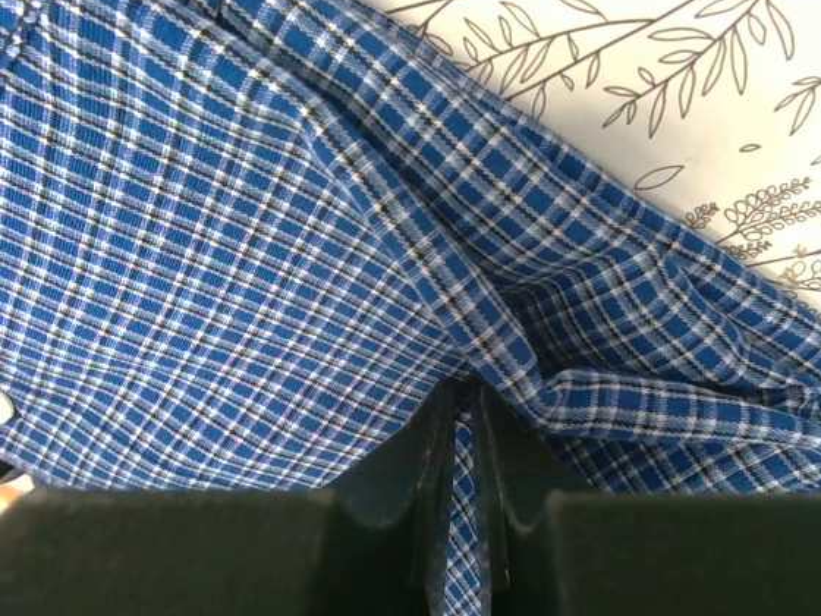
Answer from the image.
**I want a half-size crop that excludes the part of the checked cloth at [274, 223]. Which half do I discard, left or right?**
left

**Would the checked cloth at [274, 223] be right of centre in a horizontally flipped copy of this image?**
yes

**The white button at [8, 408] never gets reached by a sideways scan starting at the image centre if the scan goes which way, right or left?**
right

